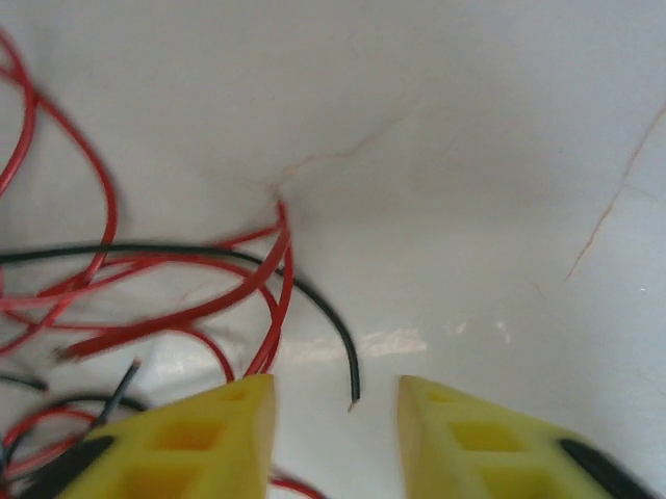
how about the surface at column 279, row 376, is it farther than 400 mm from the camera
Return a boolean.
False
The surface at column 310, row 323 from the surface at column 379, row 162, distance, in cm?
approx 6.2 cm
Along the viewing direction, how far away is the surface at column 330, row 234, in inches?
Its depth is about 5.5 in.
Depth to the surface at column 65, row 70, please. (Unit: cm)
Approximately 13.0 cm.
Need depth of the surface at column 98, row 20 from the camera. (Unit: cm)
The surface at column 98, row 20 sits about 12.6 cm away.
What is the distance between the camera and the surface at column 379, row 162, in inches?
Its depth is about 5.3 in.
